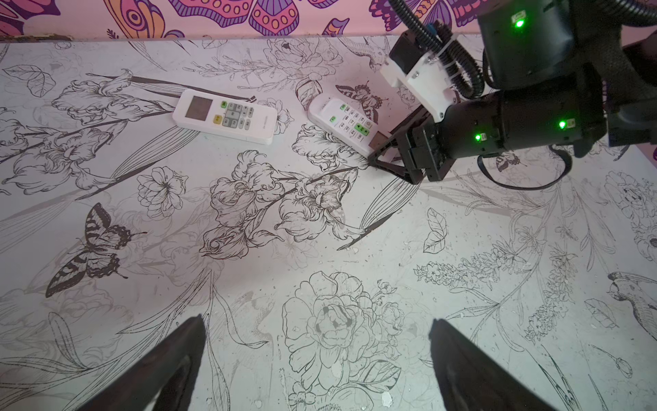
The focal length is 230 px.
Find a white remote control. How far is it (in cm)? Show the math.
Pixel: (208, 113)
Opposite edges: (175, 106), (274, 127)
Apparent size = sqrt((274 - 175)**2 + (127 - 106)**2) = 101 px
Physical size ~ 13.1 cm
Depth = focal length * physical size / apparent size = 230 * 13.1 / 101 = 29.8 cm
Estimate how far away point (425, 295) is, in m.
0.284
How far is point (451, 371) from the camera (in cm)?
8.1
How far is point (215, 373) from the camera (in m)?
0.219
